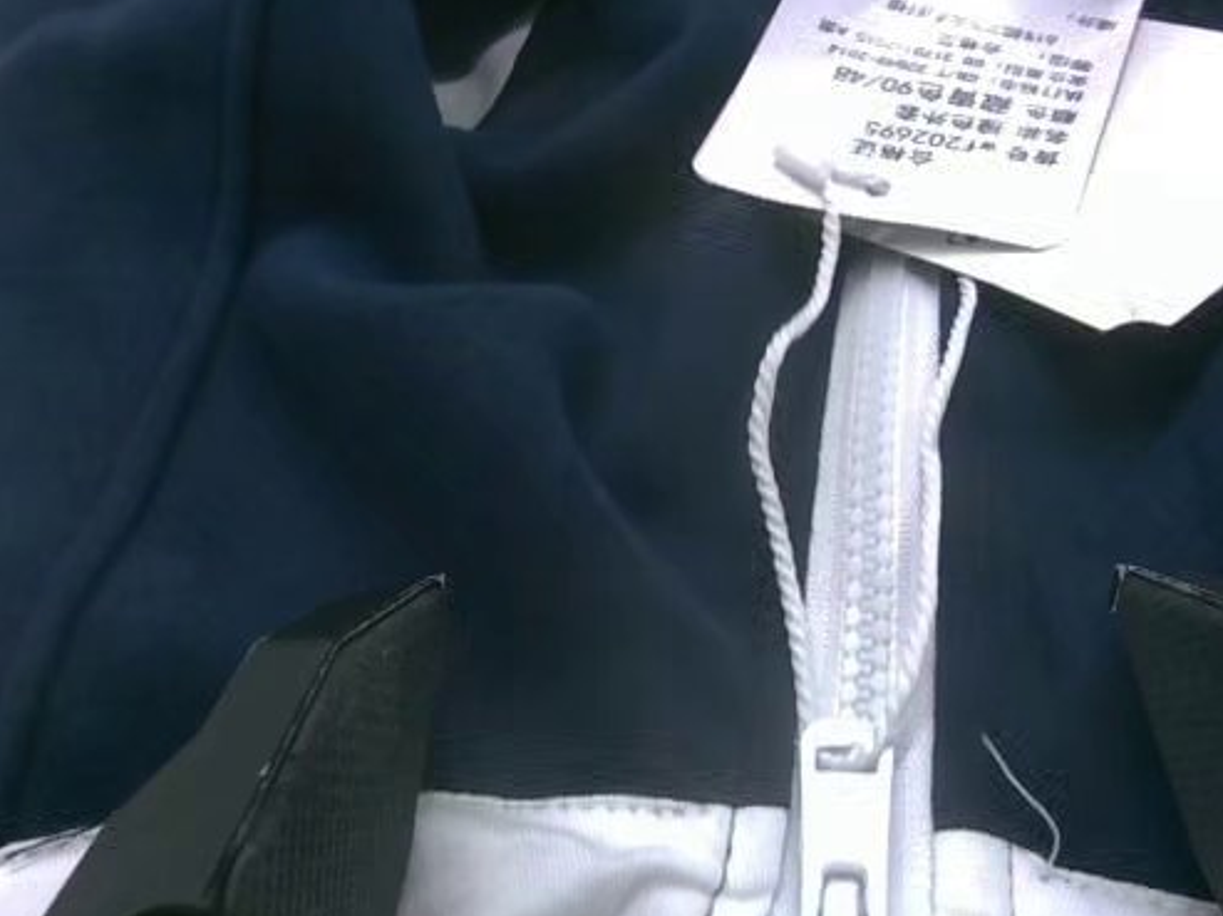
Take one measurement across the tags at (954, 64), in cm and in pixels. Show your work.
True size ~ 4.7 cm
Edges: (769, 24), (1113, 100)
Apparent size = sqrt((1113 - 769)**2 + (100 - 24)**2) = 352 px
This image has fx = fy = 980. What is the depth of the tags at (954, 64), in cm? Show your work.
Distance from the camera = focal length * true size / apparent size = 980 * 4.7 / 352 = 13.1 cm
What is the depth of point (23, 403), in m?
0.10
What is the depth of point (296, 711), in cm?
6.9
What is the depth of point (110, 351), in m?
0.11
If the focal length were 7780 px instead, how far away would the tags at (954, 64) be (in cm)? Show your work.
Distance from the camera = focal length * true size / apparent size = 7780 * 4.7 / 352 = 103.9 cm
